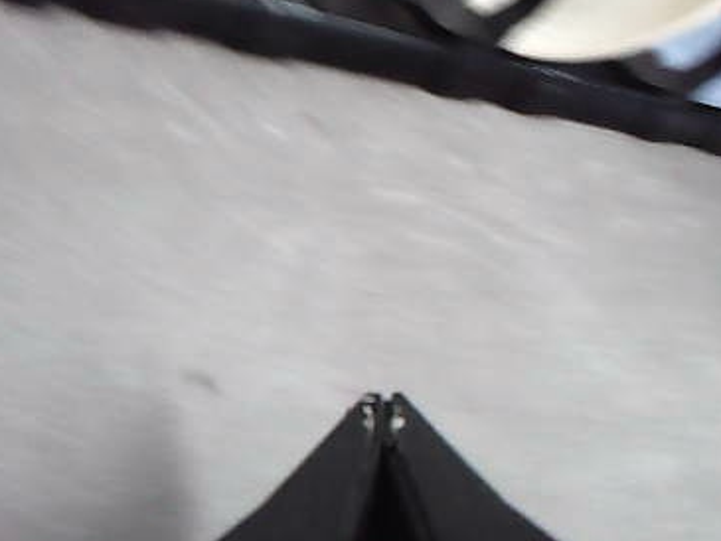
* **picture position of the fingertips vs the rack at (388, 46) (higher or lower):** lower
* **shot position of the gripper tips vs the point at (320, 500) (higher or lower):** higher
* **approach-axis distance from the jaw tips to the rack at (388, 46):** 23.1 cm
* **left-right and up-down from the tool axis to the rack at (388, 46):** right: 0.2 cm; up: 2.3 cm
